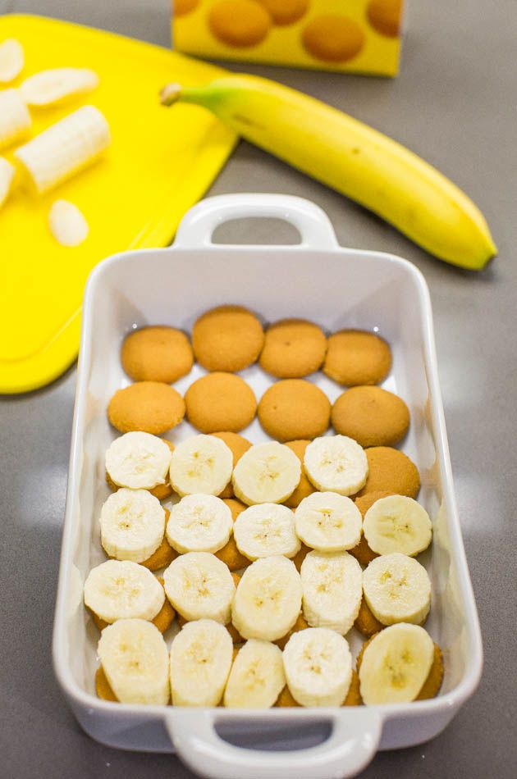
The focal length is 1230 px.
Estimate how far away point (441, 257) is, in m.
0.67
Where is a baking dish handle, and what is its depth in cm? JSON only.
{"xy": [256, 207], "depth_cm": 61.2}
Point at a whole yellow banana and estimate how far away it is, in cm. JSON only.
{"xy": [351, 161], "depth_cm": 68.3}
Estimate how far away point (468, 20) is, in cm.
82.4
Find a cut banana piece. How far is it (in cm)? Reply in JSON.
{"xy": [64, 148], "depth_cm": 69.3}
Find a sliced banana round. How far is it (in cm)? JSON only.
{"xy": [135, 662], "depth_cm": 49.3}
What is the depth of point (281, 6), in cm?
73.5
